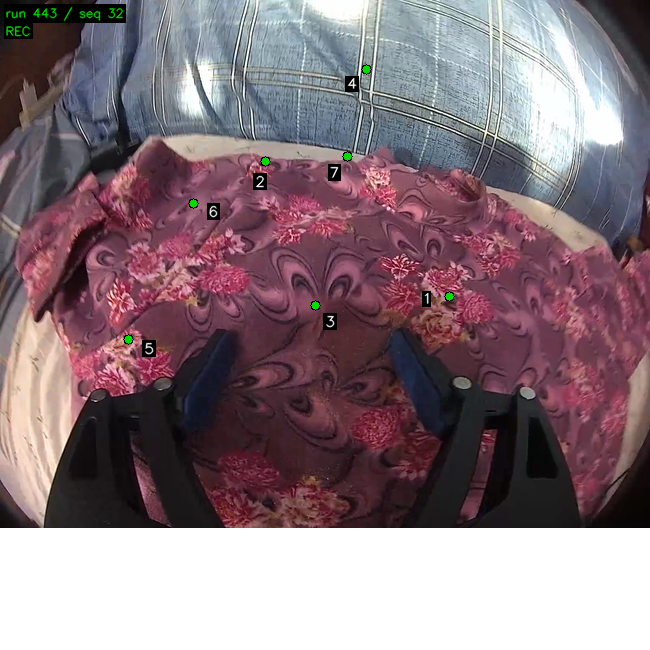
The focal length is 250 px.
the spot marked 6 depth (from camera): 17 cm
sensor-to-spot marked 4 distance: 20 cm
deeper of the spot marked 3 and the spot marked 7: the spot marked 7
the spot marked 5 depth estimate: 10 cm
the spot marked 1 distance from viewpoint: 14 cm
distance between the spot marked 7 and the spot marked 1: 19 cm
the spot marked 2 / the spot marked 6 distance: 6 cm
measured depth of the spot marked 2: 18 cm
